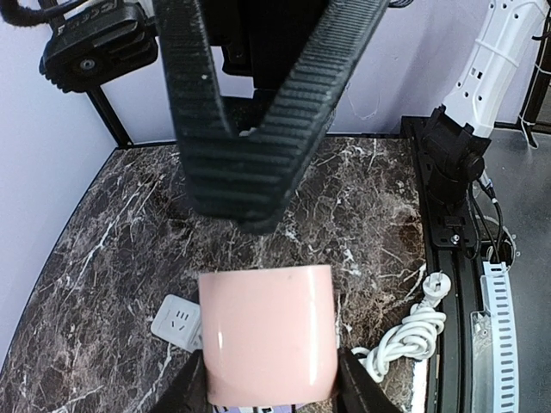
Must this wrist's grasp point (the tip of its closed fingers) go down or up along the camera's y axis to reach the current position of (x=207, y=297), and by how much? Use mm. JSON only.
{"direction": "up", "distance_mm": 27}

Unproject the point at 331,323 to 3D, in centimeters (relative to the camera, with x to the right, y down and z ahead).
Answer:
(1.9, 3.5, 8.3)

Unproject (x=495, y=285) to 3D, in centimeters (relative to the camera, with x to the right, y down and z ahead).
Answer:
(30.7, 10.5, 30.8)

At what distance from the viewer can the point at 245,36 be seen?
11.1 cm

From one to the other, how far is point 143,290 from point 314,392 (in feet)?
1.35

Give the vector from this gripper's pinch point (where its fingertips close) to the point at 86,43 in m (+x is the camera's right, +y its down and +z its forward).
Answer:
(-0.081, -0.124, 0.004)

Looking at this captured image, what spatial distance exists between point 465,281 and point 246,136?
0.40 metres

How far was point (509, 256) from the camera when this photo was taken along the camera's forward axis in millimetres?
326

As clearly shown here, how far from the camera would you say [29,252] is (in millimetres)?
489

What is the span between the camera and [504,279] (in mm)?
308

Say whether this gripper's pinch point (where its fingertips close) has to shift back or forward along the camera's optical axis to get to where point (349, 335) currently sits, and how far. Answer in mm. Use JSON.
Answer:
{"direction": "forward", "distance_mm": 234}

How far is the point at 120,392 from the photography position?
321mm

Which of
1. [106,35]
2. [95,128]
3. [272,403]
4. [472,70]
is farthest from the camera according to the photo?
[95,128]

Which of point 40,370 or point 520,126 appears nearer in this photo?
point 40,370

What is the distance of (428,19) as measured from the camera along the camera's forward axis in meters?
0.39

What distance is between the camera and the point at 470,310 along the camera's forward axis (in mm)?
301

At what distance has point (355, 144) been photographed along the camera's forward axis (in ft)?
1.74

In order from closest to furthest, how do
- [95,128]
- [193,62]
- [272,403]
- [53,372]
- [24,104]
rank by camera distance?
[193,62], [272,403], [53,372], [24,104], [95,128]

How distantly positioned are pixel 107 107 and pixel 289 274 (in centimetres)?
79.6

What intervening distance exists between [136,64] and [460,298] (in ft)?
1.37

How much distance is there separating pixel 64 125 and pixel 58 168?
106 mm

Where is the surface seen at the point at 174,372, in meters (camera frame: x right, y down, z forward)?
(-0.123, 0.217, 0.333)

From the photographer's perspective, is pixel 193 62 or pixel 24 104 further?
pixel 24 104

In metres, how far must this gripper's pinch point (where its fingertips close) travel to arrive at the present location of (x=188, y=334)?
0.25

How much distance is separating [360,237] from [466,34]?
42.2 centimetres

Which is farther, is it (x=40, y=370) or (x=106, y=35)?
(x=40, y=370)

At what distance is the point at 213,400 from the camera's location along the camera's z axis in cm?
7.6
